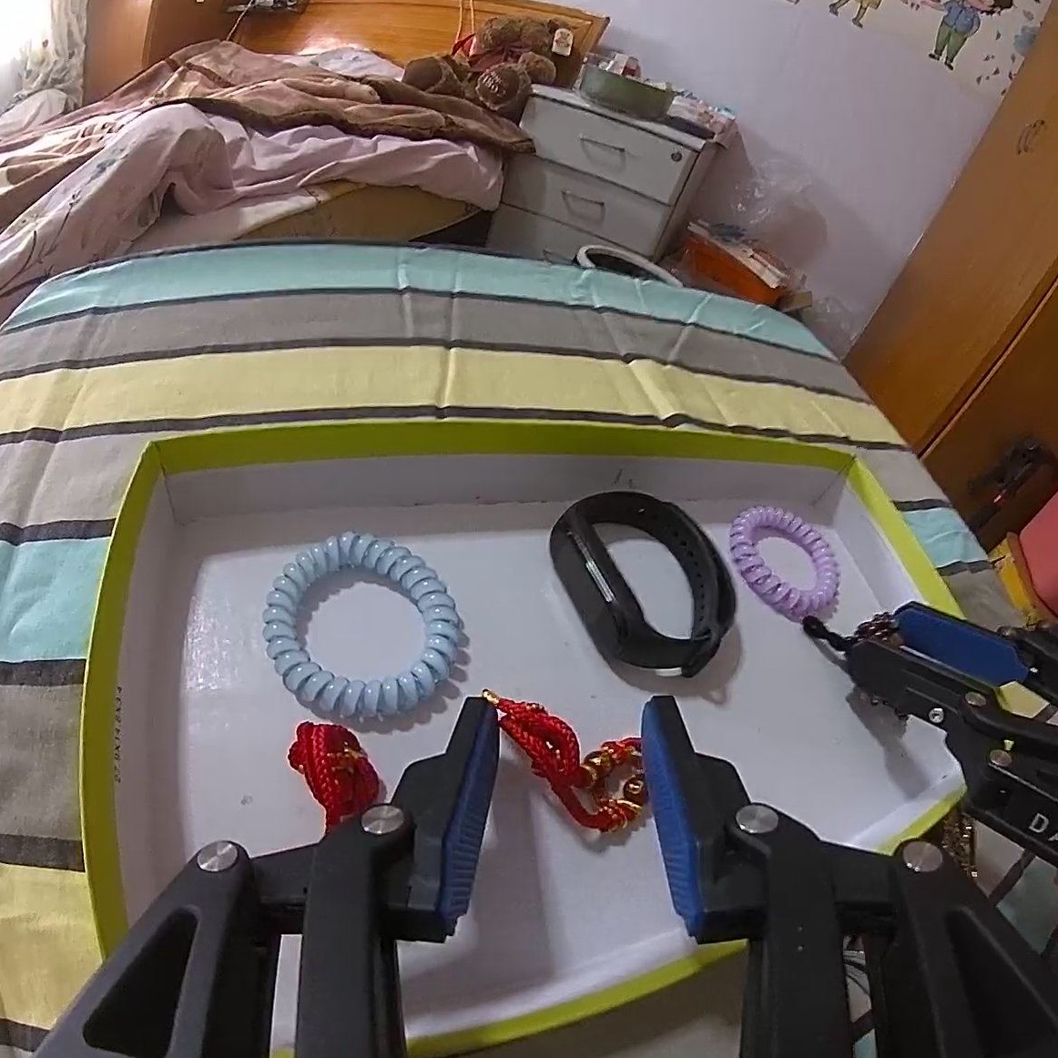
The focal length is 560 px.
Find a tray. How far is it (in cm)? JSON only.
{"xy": [568, 931], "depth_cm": 11.4}
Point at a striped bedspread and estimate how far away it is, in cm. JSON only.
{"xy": [194, 356], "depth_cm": 19.1}
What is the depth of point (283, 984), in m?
0.085
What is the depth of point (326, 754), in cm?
10.8
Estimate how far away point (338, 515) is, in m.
0.163
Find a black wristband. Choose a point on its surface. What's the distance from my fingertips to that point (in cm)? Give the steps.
Where the fingertips would meet: pixel (573, 714), depth ≈ 13.1 cm
Black wristband: pixel (598, 590), depth ≈ 15.8 cm
Ahead = object depth - fingertip depth = 15.8 - 13.1 = 2.7 cm
Right of the fingertips ≈ 0.7 cm
Down from the fingertips ≈ -2.8 cm
Straight-line distance = √(ahead² + right² + down²) = √(2.7² + 0.7² + (-2.8)²) = 4.0 cm
